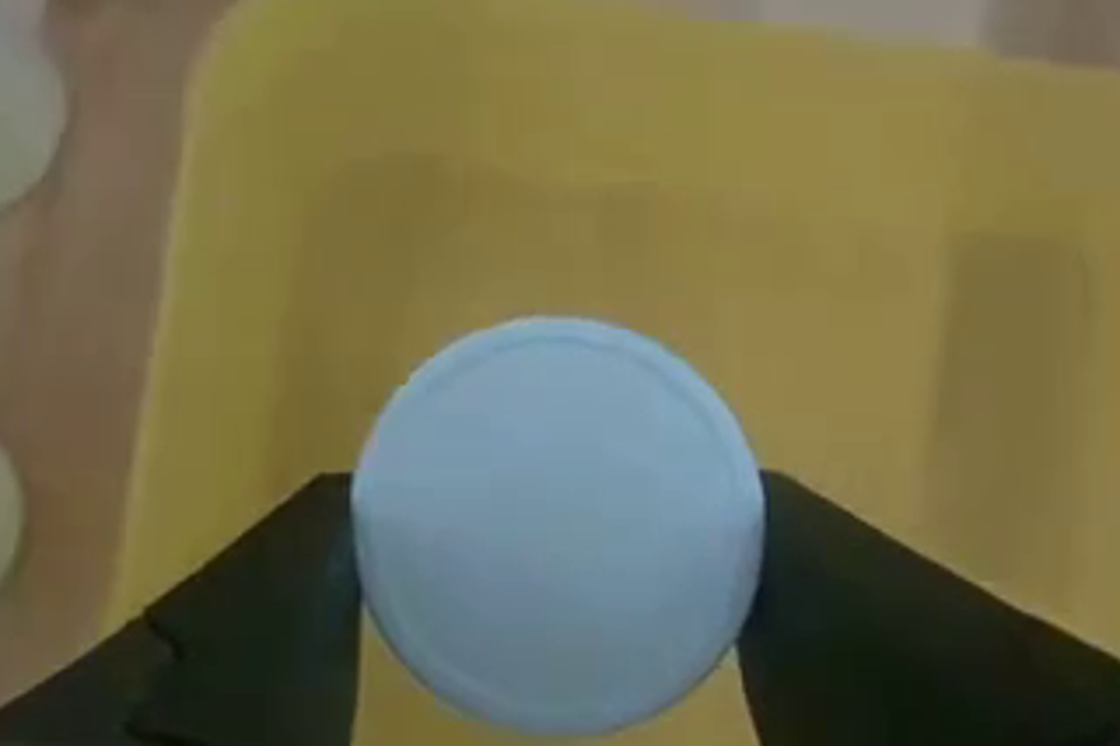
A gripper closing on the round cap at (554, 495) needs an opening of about 3.4cm.
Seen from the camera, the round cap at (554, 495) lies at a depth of 9.6cm.
